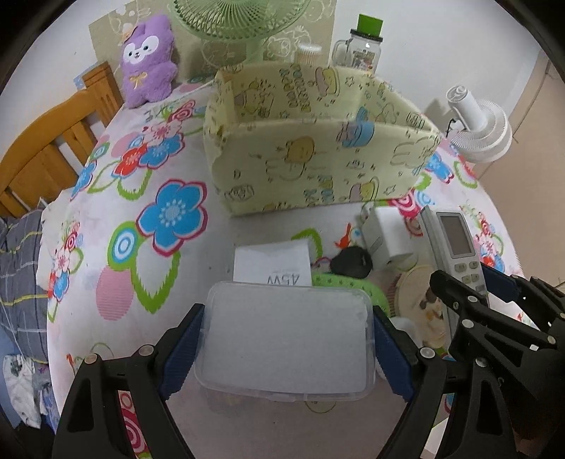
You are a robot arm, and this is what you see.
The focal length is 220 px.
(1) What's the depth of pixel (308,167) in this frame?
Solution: 6.0 inches from the camera.
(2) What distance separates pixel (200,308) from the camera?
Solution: The depth is 3.9 inches.
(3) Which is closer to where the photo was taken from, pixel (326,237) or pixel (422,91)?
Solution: Pixel (326,237), I think.
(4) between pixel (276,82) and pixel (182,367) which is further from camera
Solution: The more distant is pixel (276,82).
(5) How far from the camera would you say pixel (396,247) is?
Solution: About 6.3 inches.
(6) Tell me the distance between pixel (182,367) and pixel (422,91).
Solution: Roughly 36.3 inches in a straight line.
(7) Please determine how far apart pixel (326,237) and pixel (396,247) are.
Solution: Close to 2.6 inches.
